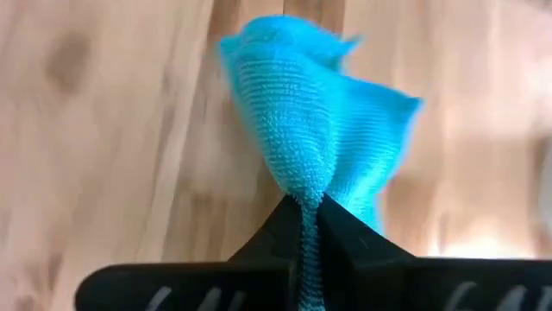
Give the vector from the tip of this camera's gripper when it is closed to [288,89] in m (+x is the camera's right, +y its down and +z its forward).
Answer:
(-0.007, -0.046, 0.004)

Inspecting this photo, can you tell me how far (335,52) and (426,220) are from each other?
12.8cm

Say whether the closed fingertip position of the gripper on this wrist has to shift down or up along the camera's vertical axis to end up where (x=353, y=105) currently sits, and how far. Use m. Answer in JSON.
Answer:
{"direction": "up", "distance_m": 0.044}

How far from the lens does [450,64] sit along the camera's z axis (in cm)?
21.7

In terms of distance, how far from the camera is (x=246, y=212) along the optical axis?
0.16 metres

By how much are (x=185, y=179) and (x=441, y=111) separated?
0.613 ft

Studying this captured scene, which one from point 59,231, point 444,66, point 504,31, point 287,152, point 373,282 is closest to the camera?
point 373,282

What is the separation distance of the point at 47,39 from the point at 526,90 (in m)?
0.34

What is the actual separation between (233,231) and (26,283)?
0.10 meters

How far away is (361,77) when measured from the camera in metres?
0.19

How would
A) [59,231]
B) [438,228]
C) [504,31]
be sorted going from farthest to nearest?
1. [504,31]
2. [438,228]
3. [59,231]

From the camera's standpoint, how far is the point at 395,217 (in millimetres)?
185

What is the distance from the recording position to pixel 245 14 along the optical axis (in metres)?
0.17

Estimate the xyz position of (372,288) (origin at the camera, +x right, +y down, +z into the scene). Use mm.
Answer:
(16, 23, 47)

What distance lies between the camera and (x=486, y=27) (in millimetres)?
233

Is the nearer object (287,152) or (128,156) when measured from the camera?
(287,152)

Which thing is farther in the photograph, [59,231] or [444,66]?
[444,66]

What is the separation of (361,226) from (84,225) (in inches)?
5.29

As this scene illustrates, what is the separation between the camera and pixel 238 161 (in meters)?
0.16

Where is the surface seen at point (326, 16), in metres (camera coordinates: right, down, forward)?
(0.031, -0.096, 0.191)

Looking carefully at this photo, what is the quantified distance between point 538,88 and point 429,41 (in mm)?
116

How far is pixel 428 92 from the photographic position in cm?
20.7

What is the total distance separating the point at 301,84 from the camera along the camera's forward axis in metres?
0.12

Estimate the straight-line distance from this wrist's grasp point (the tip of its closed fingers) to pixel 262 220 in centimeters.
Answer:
5.8

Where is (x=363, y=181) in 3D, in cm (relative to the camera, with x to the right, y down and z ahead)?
(3.8, 1.2, 12.9)

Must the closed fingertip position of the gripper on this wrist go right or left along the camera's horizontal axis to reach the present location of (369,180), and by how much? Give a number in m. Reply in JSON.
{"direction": "right", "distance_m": 0.031}

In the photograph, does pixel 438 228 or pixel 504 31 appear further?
pixel 504 31
